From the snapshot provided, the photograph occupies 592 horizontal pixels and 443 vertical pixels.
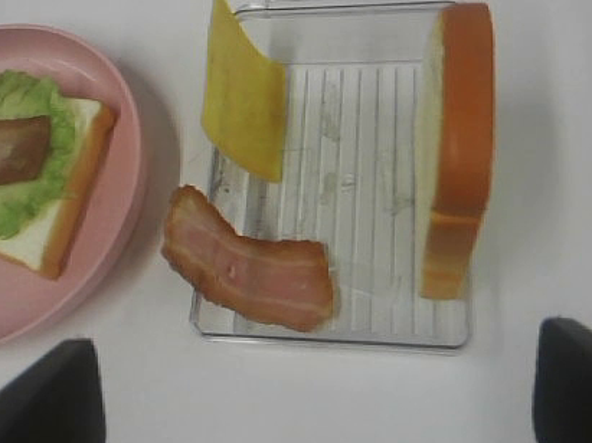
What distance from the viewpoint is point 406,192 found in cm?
40.3

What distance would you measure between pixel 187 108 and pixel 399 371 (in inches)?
8.13

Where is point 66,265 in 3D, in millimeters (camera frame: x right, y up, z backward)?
(-132, -25, -421)

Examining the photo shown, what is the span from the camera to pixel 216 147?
1.231 feet

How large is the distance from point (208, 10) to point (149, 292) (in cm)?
19.2

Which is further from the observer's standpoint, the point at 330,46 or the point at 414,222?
the point at 330,46

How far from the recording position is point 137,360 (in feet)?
1.31

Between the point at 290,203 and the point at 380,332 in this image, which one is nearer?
the point at 380,332

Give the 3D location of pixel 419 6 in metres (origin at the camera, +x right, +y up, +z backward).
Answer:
(0.068, 0.117, -0.388)

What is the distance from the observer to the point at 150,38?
0.47 metres

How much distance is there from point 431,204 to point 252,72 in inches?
6.67

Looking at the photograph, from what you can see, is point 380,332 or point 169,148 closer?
point 380,332

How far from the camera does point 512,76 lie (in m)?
0.42

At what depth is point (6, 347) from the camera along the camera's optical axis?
0.41 metres

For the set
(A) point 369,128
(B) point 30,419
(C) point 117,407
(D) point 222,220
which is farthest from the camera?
(A) point 369,128

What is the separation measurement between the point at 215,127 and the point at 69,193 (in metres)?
0.11

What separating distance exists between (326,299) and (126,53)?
0.22m

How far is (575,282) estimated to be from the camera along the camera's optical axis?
370 mm

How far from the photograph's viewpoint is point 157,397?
0.39 m

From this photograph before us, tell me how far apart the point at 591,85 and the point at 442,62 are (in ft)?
0.54

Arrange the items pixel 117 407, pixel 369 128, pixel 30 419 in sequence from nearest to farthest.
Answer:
pixel 30 419 < pixel 117 407 < pixel 369 128

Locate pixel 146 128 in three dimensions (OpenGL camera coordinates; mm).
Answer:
(-94, 58, -450)

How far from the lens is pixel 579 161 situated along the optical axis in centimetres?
39.2
